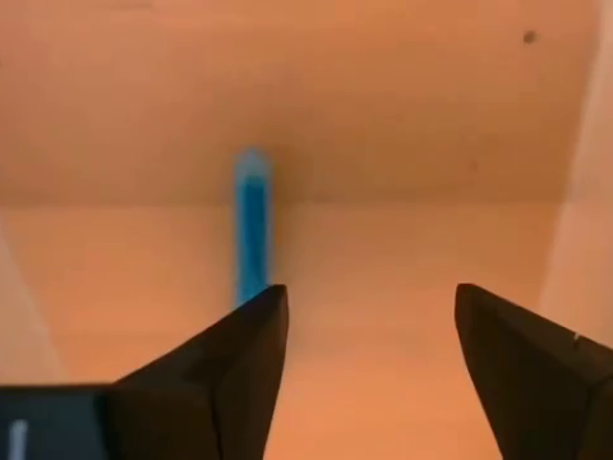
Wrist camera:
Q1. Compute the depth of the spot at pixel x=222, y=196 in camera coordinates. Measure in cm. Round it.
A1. 12cm

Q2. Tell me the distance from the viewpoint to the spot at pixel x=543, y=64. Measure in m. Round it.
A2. 0.10m

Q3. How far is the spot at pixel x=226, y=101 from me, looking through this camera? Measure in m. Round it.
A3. 0.11m

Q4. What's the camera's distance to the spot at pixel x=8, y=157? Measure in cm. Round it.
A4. 12cm

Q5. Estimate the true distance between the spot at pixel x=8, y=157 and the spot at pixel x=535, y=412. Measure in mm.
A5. 145mm

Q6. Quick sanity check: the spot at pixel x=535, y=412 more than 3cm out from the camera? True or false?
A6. True

